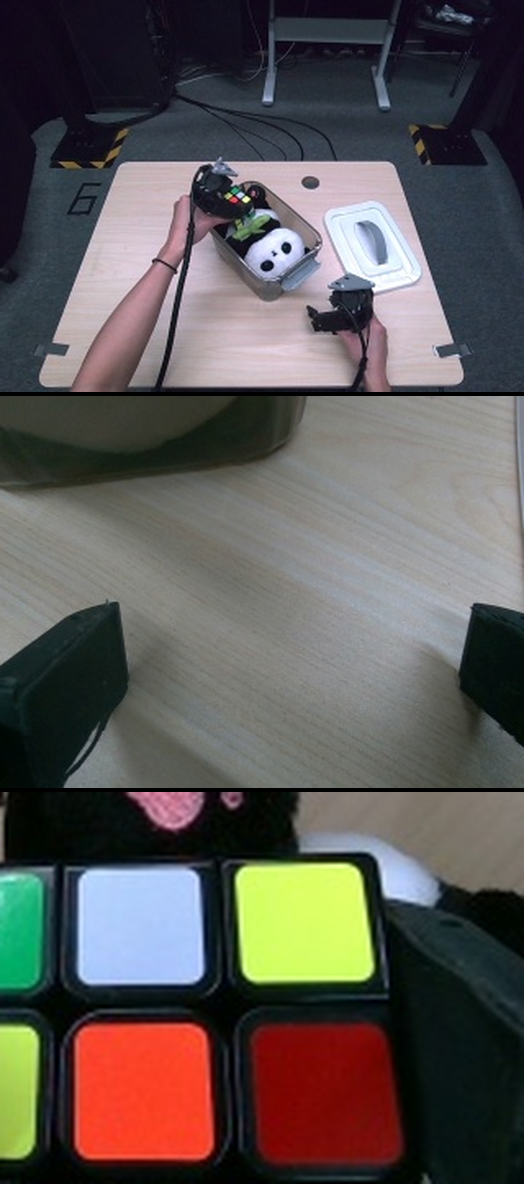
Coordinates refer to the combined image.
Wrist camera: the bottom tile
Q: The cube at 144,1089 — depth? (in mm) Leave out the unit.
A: 87
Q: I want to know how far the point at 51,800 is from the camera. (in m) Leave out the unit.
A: 0.105
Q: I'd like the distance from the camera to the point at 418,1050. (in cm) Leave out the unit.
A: 9.1
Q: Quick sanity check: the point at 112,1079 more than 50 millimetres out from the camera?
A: Yes
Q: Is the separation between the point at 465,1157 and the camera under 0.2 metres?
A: Yes
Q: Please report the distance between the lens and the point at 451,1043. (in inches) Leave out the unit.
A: 3.4
